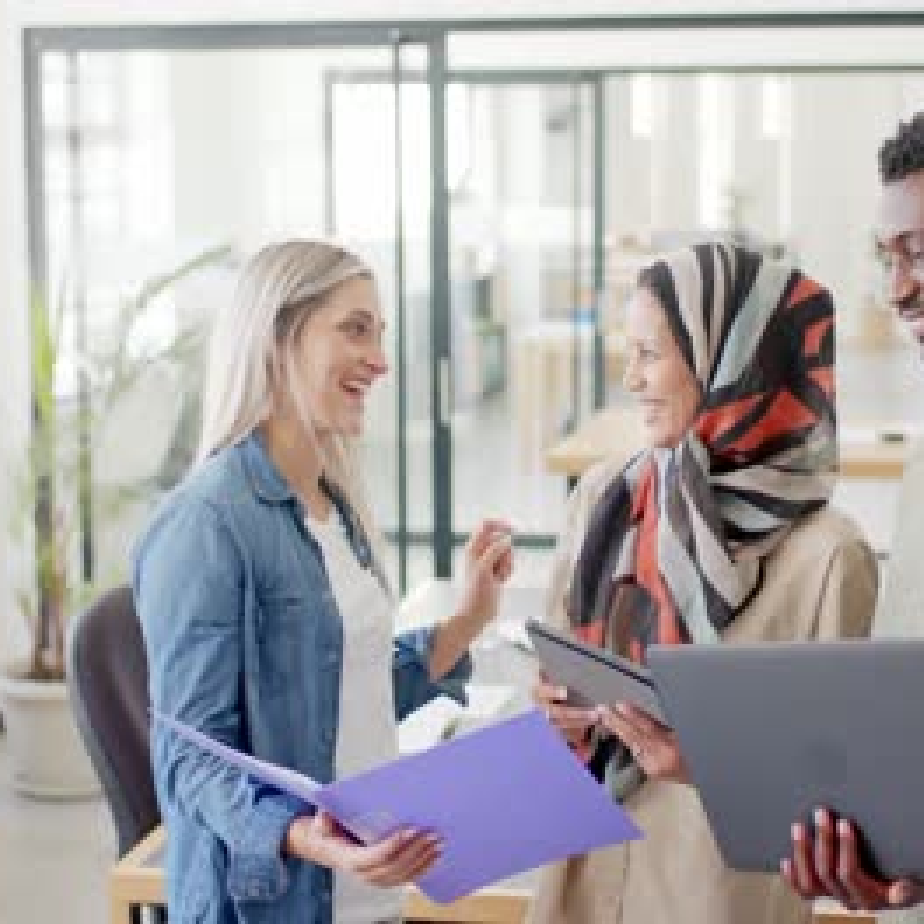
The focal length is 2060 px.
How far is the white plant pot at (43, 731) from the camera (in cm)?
549.2
